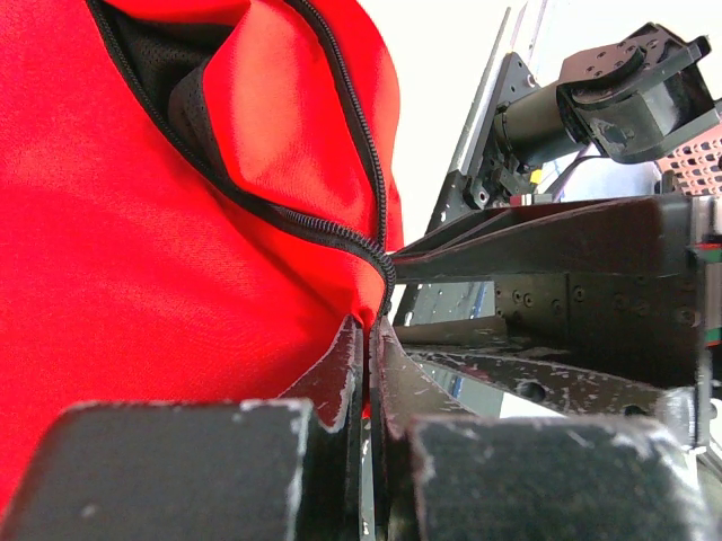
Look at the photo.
Comparing how far the spot at column 61, row 203 and the black zipper track at column 318, row 229 are from the camera, the nearer is the black zipper track at column 318, row 229.
The z-distance from the camera to the spot at column 382, row 79 is 16.8 centimetres.
The spot at column 278, row 183 lies at roughly 16.2 centimetres from the camera.
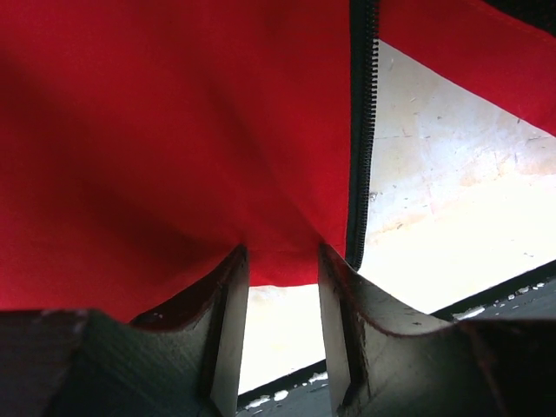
Comparing how far the black zipper at column 363, row 130 and the spot at column 403, row 282 are from the camera, the nearer is the black zipper at column 363, row 130.
The z-distance from the camera to the spot at column 172, row 254 is 14.1 centimetres.
The spot at column 487, row 316 lies at roughly 17.7 centimetres from the camera.
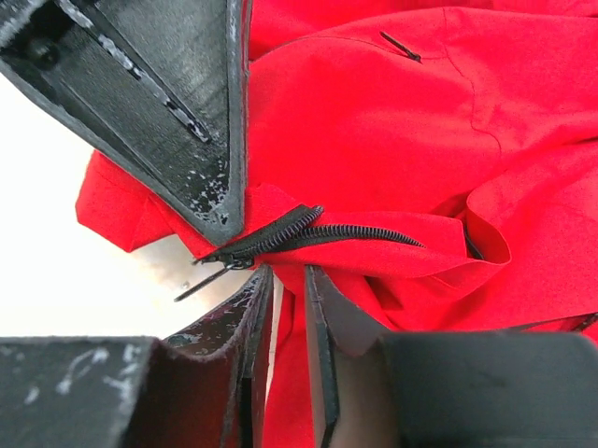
Comparing how far the spot at column 77, row 404 and the spot at column 125, row 134 are from the camera, the nearer is the spot at column 77, row 404.
The z-distance from the camera to the spot at column 236, row 120 is 10.9 centimetres.
The spot at column 122, row 201 lies at roughly 13.6 centimetres from the camera.
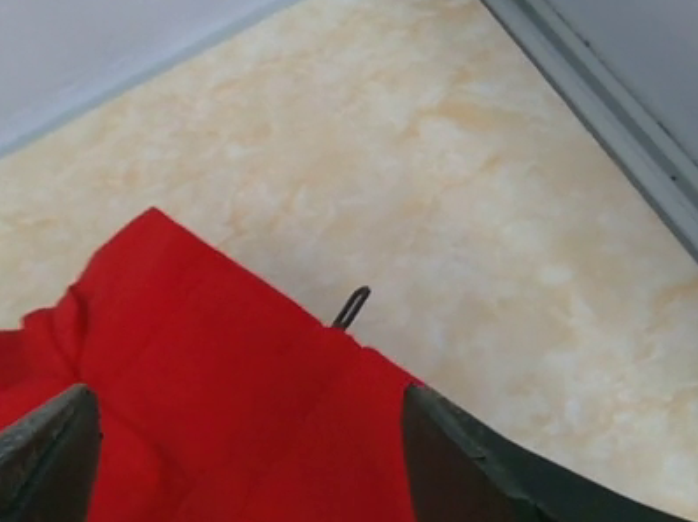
Comparing how far the spot at column 262, row 239 and the red cloth at column 218, row 475 are from the camera, the nearer is the red cloth at column 218, row 475.
The z-distance from the camera to the spot at column 532, row 479 is 9.3 centimetres.
The spot at column 107, row 417 lies at roughly 25.5 centimetres from the camera.
